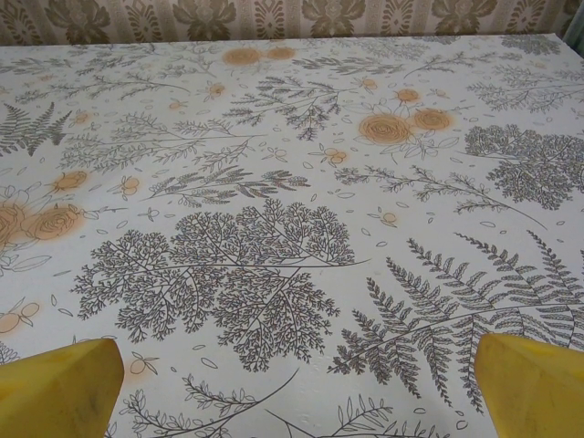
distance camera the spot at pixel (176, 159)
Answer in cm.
About 26.2 centimeters from the camera.
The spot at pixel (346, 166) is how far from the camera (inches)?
9.9 inches from the camera.
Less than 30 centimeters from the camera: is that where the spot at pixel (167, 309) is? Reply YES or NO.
YES
